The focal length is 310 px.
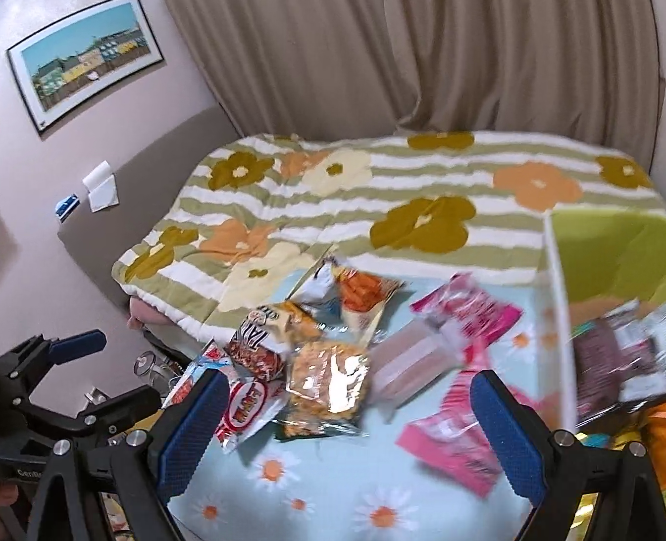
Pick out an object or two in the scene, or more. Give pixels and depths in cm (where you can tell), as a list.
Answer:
- yellow-green box [634, 258]
- orange noodle packet [328, 386]: 29.0 cm
- pink packets [450, 426]: 19.4 cm

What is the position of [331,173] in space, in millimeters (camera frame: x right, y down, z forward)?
(-8, -365, 1105)

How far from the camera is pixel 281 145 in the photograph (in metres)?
1.413

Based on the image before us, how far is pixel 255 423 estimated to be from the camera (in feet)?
0.985

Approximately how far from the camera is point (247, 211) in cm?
106.7

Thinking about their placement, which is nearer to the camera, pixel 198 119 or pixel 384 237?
pixel 384 237

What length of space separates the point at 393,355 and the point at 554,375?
16.4cm

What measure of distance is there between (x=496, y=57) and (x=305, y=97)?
0.963 m

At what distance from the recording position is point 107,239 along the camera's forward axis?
3.217 ft

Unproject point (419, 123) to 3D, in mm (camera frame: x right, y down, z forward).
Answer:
(388, -686, 1244)

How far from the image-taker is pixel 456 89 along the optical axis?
1.029m

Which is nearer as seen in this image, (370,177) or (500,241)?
(500,241)

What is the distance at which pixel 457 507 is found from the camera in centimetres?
19.6

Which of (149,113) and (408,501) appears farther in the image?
(149,113)

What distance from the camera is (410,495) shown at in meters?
0.220

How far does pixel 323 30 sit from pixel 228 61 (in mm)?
566

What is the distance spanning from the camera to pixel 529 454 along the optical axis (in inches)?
2.34

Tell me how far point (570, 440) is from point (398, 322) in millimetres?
315
